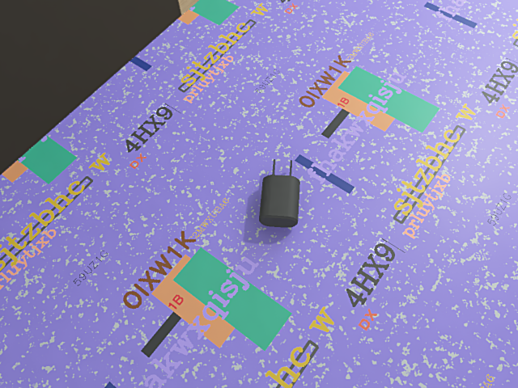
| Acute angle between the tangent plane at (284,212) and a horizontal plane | 2 deg |
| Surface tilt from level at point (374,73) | 0 deg |
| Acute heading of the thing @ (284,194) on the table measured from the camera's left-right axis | 85 deg |
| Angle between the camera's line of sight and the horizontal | 62 deg |
